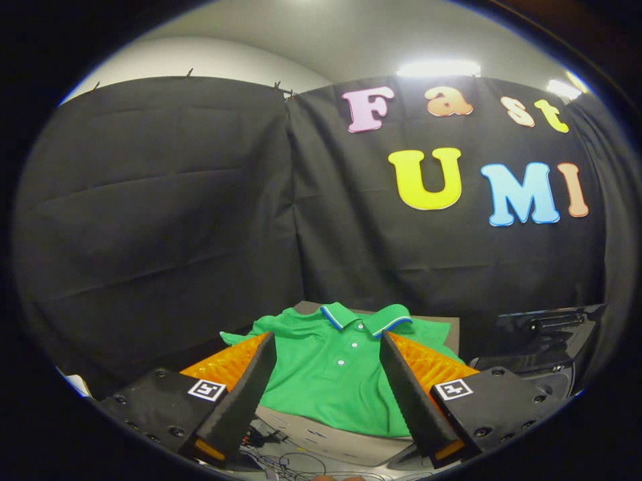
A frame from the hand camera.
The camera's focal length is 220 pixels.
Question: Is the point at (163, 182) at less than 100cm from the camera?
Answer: yes

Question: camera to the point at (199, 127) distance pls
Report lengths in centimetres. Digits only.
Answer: 66.8

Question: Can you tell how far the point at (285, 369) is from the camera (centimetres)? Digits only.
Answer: 26.4

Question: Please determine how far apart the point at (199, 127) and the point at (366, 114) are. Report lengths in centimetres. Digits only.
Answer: 75.9

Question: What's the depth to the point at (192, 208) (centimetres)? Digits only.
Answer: 68.6

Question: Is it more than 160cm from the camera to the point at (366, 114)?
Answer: no

